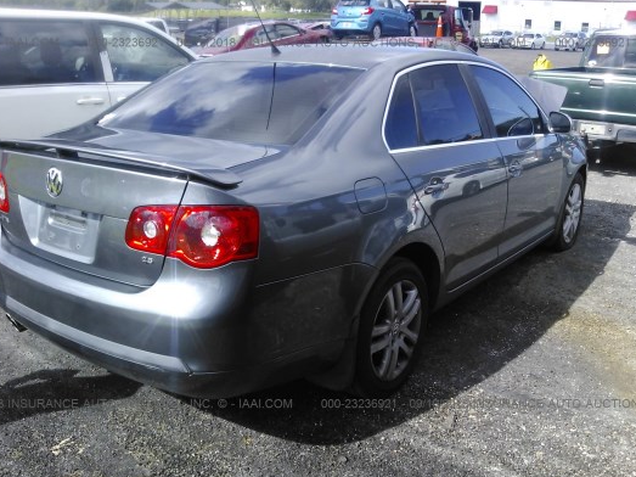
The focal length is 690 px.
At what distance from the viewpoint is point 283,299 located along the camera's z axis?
8.71ft

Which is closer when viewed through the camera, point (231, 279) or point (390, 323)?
point (231, 279)

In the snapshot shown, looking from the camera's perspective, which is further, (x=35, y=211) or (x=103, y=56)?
(x=103, y=56)

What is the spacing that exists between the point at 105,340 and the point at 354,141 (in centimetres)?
138

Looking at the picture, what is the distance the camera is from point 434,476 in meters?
2.85

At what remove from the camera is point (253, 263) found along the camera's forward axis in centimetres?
253

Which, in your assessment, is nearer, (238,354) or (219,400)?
(238,354)

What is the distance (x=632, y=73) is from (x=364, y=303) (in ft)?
27.2

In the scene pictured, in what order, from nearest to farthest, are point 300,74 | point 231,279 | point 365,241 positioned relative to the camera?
point 231,279
point 365,241
point 300,74

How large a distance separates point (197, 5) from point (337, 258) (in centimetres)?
1659

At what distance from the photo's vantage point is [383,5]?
23.8m

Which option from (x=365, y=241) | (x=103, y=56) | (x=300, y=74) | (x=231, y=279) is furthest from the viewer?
(x=103, y=56)

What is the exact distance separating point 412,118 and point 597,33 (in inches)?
340

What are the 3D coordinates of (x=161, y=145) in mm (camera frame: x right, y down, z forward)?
(-707, -419, 3123)

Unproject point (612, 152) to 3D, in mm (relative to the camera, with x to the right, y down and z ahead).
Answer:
(4597, -1337, 10878)

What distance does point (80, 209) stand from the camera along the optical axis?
280 cm

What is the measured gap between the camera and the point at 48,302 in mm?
2901

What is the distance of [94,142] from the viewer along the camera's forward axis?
3109mm

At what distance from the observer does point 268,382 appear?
2755mm

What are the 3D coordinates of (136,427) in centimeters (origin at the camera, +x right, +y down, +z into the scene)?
(-83, 86, 313)

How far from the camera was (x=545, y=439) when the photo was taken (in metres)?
3.14

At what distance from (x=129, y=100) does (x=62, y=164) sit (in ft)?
3.87

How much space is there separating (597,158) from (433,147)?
6381 mm
